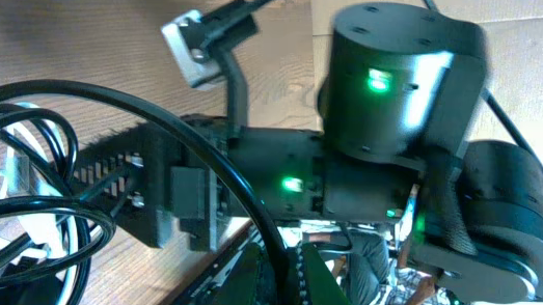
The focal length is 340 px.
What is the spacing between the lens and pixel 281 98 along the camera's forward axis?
2.373ft

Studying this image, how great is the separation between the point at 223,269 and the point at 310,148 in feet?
1.33

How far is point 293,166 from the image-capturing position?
17.7cm

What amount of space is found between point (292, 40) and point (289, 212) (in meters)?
0.62

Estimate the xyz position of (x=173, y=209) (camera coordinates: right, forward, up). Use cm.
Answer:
(-4.6, 16.3, -2.7)

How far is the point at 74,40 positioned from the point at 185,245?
0.970 ft

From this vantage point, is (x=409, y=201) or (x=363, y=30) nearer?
(x=363, y=30)

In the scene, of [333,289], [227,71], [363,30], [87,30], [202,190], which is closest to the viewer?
[333,289]

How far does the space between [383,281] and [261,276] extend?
81.31 inches

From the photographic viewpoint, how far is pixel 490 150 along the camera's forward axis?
177 millimetres

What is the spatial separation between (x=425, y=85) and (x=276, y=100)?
57.8cm

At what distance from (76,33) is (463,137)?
0.34m

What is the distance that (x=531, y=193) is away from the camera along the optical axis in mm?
157

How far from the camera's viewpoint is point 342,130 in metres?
0.15

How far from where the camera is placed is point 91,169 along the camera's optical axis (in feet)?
0.62

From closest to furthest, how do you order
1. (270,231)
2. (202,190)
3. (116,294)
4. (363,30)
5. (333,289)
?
1. (333,289)
2. (270,231)
3. (363,30)
4. (202,190)
5. (116,294)

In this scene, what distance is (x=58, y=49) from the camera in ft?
1.00

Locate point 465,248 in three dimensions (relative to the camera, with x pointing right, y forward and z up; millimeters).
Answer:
(85, 145, -42)

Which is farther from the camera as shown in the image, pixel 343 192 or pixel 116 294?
pixel 116 294

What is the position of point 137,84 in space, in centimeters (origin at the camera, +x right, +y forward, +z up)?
(-15.2, 38.6, 7.8)

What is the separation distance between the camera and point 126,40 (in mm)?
367

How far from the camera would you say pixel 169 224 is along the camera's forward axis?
175 millimetres

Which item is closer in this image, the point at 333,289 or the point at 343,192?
the point at 333,289
